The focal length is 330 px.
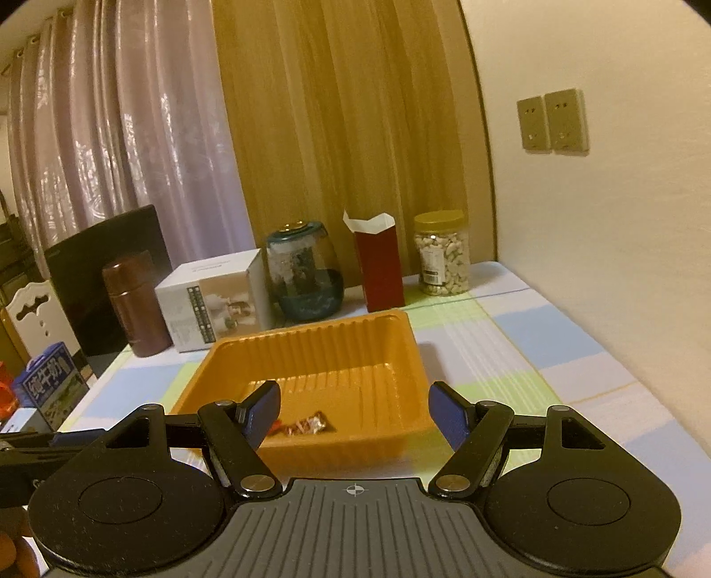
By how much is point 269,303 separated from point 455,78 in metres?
0.584

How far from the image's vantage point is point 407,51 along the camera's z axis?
1.751 feet

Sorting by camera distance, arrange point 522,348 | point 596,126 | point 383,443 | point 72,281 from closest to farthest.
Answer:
point 383,443 < point 596,126 < point 522,348 < point 72,281

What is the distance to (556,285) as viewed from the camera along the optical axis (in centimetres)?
47.9

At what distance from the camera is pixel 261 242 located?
0.659 meters

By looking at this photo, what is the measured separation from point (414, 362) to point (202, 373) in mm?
260

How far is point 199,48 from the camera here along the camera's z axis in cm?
113.6

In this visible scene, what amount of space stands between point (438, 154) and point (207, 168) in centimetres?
118.3

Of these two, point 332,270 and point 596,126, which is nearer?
point 596,126

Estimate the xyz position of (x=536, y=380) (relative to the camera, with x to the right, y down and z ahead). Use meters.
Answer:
(0.216, 0.106, 0.344)

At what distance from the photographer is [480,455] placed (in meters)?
0.064

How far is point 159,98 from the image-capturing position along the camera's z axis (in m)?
1.207

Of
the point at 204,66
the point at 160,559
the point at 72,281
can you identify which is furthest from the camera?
the point at 204,66

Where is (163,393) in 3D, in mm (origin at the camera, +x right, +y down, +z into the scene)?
(-308, 162, 450)

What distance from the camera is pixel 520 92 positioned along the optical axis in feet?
1.431

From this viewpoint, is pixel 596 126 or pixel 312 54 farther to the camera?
pixel 312 54

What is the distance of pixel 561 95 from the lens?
1.091 ft

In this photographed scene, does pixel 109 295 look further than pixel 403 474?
Yes

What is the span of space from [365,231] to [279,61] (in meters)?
0.389

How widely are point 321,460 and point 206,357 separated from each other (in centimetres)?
22.4

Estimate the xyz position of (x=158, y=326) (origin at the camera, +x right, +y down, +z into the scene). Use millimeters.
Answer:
(-388, 69, 571)

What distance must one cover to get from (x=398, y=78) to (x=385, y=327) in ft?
1.584

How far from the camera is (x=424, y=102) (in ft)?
1.888
